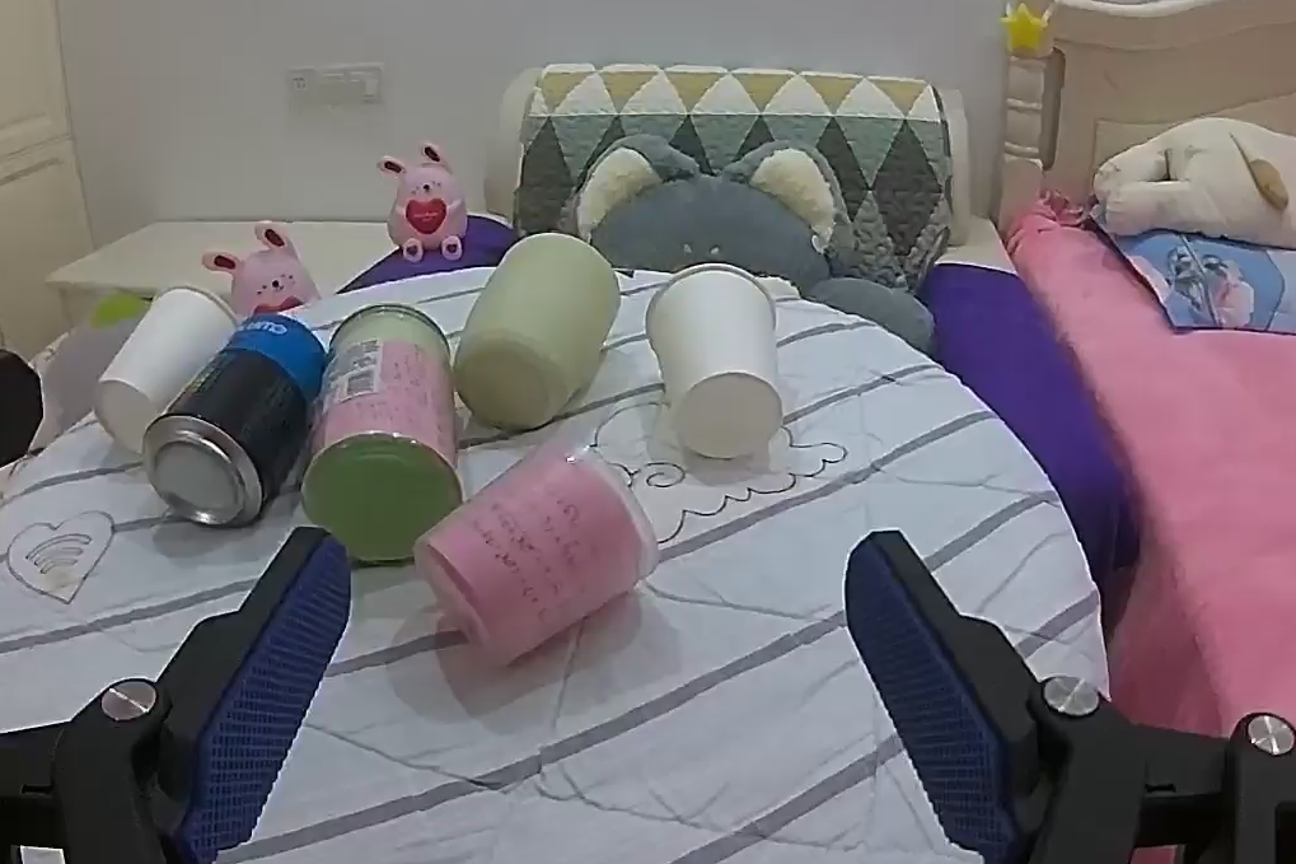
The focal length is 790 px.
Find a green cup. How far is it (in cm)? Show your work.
Position in the image: (527, 353)
Endpoints: (475, 302), (598, 364)
Size in pixels = sqrt((598 - 475)**2 + (364 - 302)**2) = 138 px
Physical size ~ 7.4 cm
Distance = focal length * physical size / size in pixels = 790 * 7.4 / 138 = 42.4 cm
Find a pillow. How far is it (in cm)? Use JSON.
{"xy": [1205, 284], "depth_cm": 78.9}
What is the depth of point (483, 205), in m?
1.366
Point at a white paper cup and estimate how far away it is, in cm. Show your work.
Position in the image: (710, 323)
Endpoints: (659, 365), (775, 357)
Size in pixels = sqrt((775 - 659)**2 + (365 - 357)**2) = 116 px
Physical size ~ 5.8 cm
Distance = focal length * physical size / size in pixels = 790 * 5.8 / 116 = 39.5 cm
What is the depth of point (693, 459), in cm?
37.7
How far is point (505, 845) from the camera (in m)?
0.194
